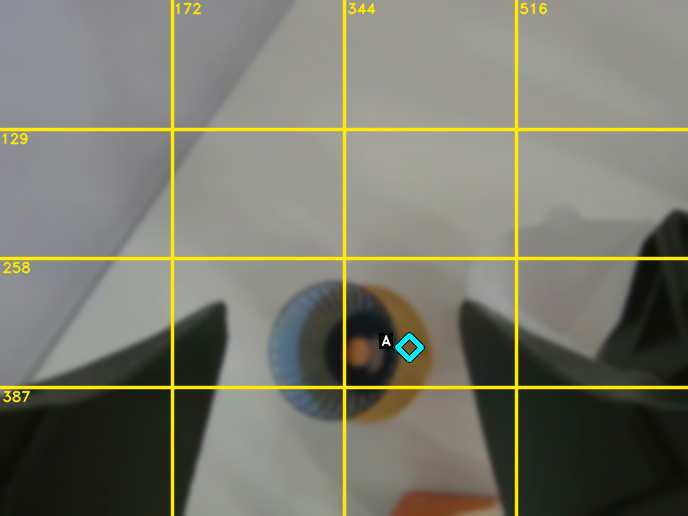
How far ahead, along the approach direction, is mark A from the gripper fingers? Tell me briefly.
3.6 inches from the fingertips.

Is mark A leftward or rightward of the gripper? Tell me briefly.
right

